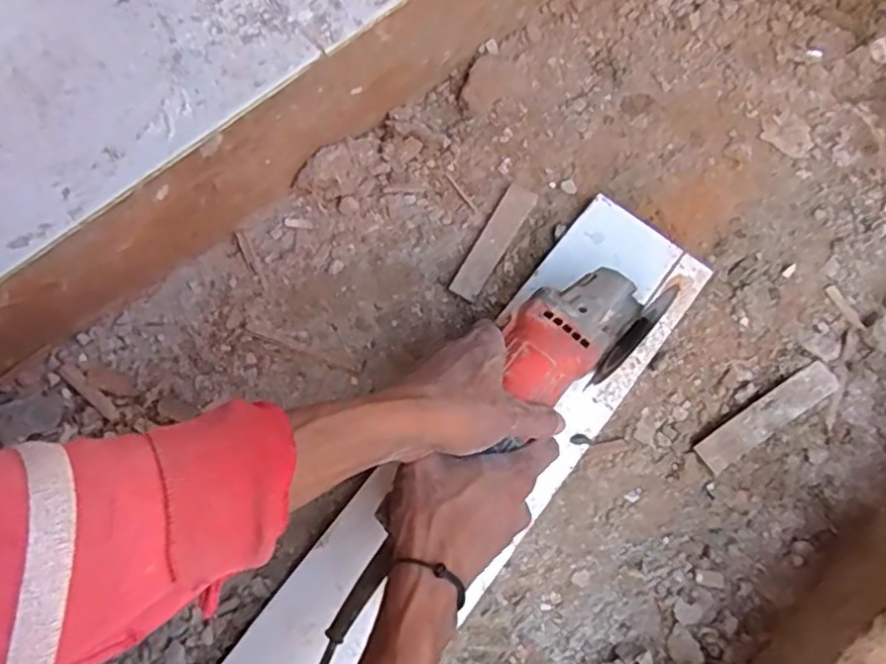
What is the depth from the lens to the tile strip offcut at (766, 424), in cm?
53.8
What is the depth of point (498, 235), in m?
0.575
